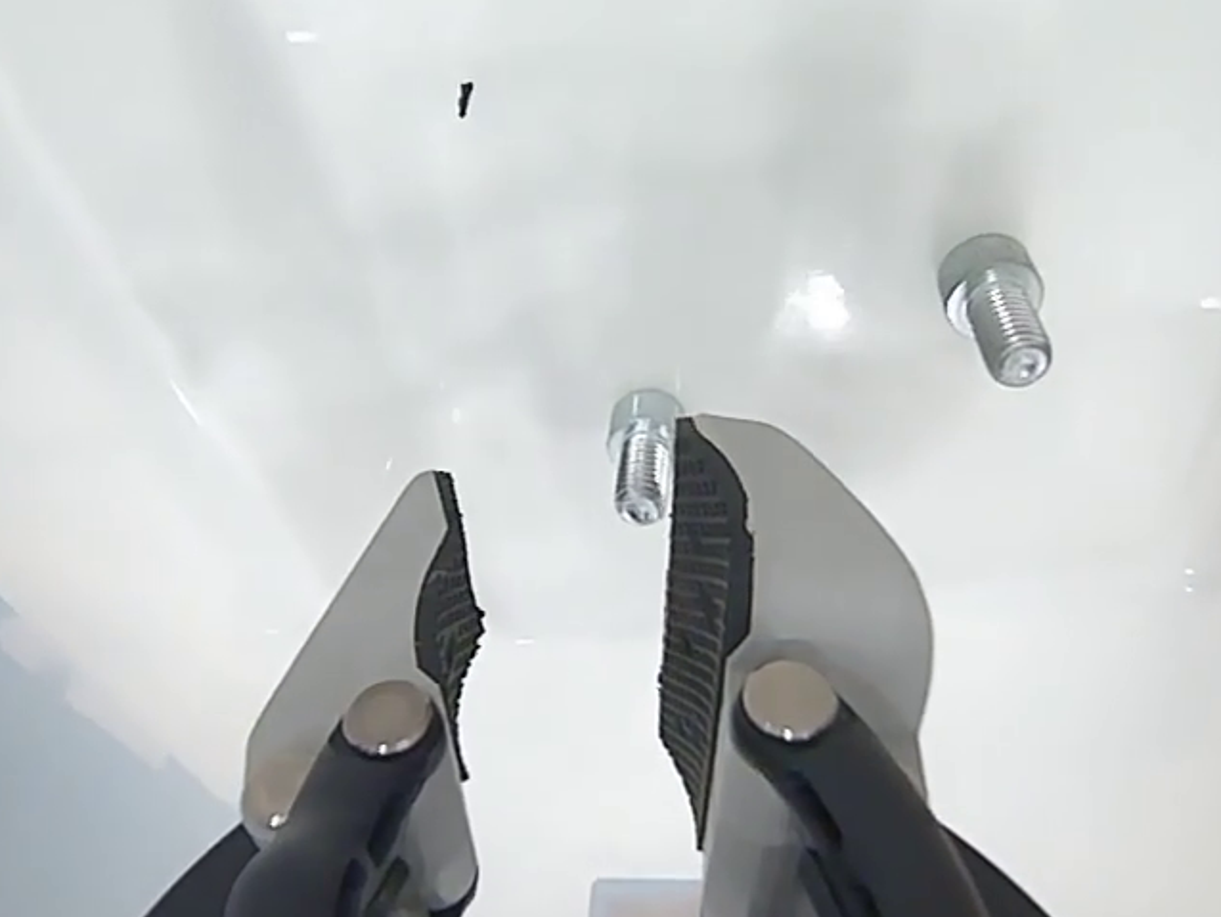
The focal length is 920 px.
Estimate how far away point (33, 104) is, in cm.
11.9
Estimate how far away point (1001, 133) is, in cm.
11.2
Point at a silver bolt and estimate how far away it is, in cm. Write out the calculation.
Position in the image: (992, 288)
Edge pixels: (960, 331), (1044, 290)
Apparent size = sqrt((1044 - 960)^2 + (331 - 290)^2) = 93 px
Real size ≈ 1.2 cm
Depth = focal length * real size / apparent size = 920 * 1.2 / 93 = 11.9 cm
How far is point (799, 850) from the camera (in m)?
0.078
